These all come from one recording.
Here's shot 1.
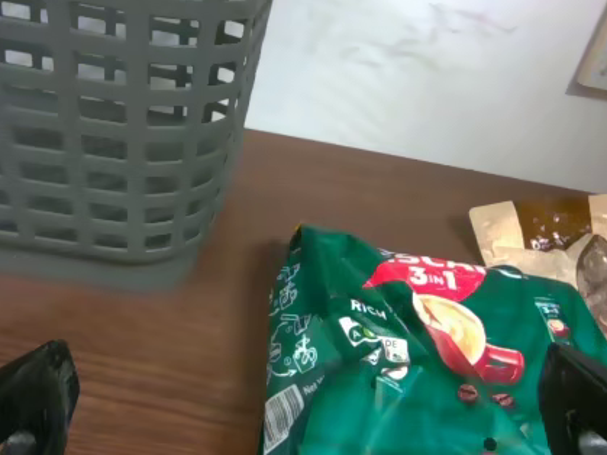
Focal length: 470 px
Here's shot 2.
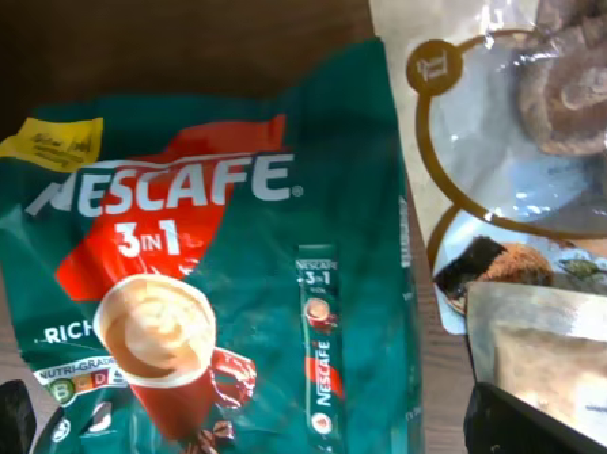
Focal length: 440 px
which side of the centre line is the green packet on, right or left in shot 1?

right

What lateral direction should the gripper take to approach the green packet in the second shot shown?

left

